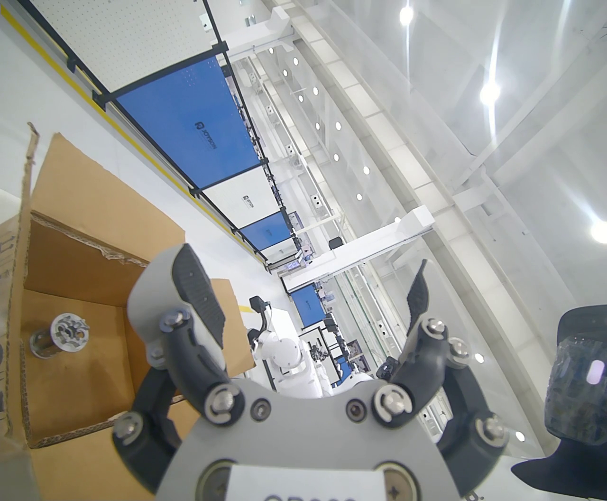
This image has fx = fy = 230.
The spot at (369, 306) and the spot at (540, 355): which of them is farther from the lens? Reply in plain English.
=> Measured from the camera, the farther of the spot at (369, 306) and the spot at (540, 355) is the spot at (369, 306).
depth from camera for the spot at (254, 332)
Reply in plain English.
=> The spot at (254, 332) has a depth from the camera of 0.65 meters.
In this image, which is closer: the spot at (116, 75) or the spot at (505, 328)? Reply in plain English.
=> Of the spot at (116, 75) and the spot at (505, 328), the one in front from the camera's view is the spot at (116, 75).
Could you check if the spot at (342, 304) is closer to the camera than 3 meters? Return a boolean.
=> False
